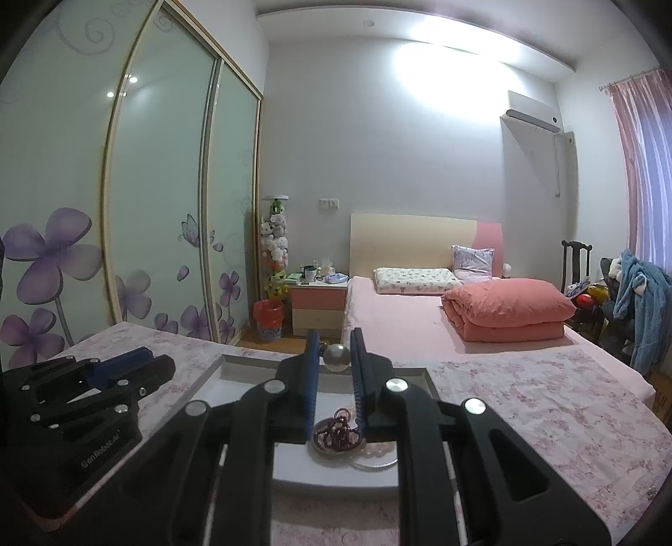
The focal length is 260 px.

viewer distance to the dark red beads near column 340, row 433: 249 mm
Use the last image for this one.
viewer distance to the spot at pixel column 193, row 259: 1417 mm
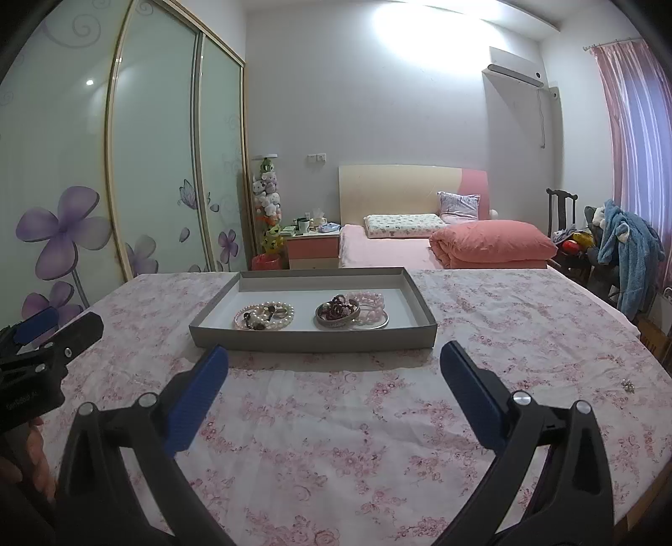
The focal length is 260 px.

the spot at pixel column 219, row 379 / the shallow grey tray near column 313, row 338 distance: 204 mm
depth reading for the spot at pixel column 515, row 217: 2241 mm
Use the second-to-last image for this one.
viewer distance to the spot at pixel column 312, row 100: 2051 mm
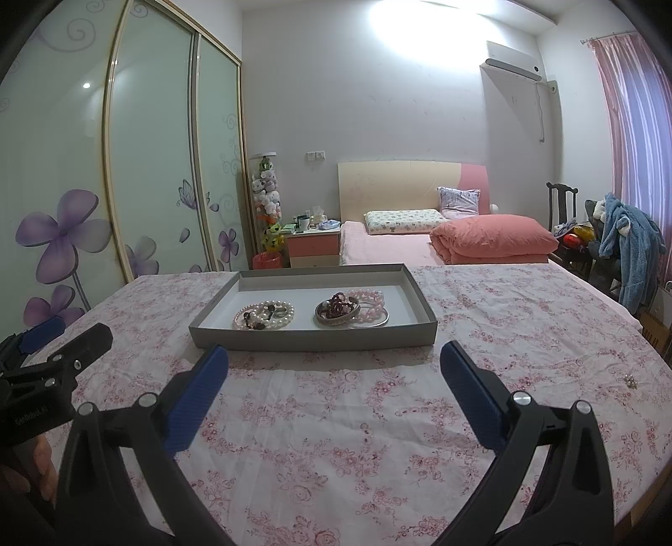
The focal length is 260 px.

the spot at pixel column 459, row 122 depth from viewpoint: 1971 mm
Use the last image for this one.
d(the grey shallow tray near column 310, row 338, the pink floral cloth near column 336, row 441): 131 mm
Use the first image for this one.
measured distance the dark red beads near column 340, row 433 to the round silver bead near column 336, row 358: 195 mm
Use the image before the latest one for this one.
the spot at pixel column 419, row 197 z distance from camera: 2204 mm
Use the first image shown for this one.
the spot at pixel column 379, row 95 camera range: 1988 mm
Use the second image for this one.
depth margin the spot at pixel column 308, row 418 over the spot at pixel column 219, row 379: 119 mm
